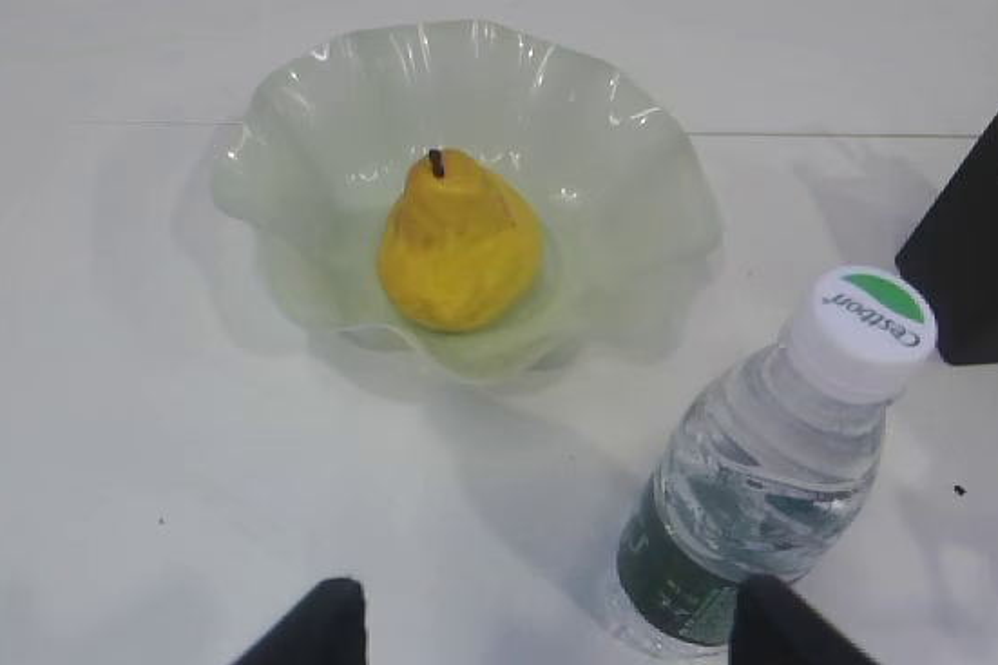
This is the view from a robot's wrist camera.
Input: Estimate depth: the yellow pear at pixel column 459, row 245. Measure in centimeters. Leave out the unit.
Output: 36.1
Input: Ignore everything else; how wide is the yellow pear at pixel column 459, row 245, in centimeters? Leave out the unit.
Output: 7.2
